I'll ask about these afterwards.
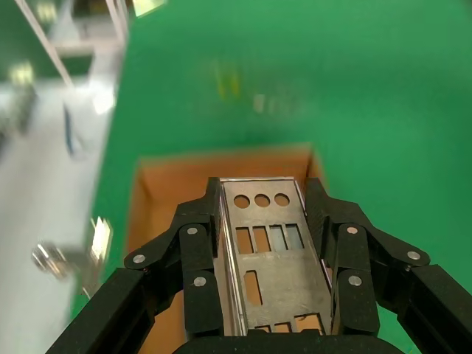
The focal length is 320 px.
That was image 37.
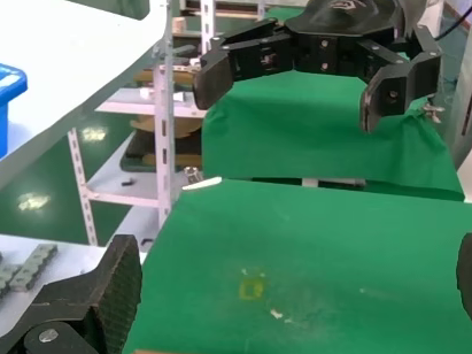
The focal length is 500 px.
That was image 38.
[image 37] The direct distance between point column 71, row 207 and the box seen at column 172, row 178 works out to 23.1 cm.
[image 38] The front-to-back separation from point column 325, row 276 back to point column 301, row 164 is 69.8 cm.
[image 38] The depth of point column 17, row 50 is 62.9 cm.
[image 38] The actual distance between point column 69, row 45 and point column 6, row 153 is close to 29.4 cm.
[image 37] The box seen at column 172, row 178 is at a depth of 33.4 cm.
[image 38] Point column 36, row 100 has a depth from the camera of 51.5 cm.
